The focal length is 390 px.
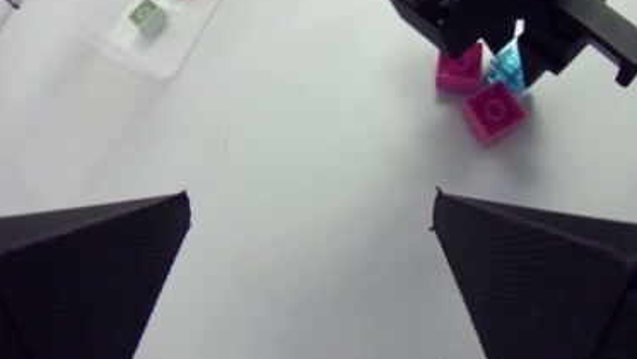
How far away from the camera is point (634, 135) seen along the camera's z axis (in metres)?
0.217

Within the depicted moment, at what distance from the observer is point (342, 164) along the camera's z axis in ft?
0.890

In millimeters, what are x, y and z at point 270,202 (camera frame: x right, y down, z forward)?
(-34, 17, 278)

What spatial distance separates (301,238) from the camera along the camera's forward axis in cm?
26.6

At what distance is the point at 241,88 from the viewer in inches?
12.13

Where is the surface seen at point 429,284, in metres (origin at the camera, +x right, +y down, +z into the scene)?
(0.071, 0.070, 0.238)

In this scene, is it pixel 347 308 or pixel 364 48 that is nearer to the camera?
pixel 347 308

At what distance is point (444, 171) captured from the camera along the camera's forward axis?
0.252m

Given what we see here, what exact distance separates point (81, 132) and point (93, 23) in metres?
0.165

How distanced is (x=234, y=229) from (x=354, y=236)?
0.287 feet

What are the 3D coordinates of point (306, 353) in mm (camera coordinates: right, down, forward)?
(-7, 119, 246)

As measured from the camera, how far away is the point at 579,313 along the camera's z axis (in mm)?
52

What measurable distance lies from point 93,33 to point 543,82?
0.335 m

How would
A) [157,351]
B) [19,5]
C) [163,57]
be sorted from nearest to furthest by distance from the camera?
1. [19,5]
2. [157,351]
3. [163,57]

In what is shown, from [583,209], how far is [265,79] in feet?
0.858

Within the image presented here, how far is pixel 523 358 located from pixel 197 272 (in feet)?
0.823

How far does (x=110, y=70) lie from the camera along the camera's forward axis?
357mm

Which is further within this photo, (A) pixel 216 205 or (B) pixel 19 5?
(A) pixel 216 205

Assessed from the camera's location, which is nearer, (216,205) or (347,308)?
(347,308)

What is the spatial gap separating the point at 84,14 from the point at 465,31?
0.236 meters

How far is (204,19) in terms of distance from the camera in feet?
1.095

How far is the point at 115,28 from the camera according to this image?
9.56 inches

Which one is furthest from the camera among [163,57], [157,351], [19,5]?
[163,57]
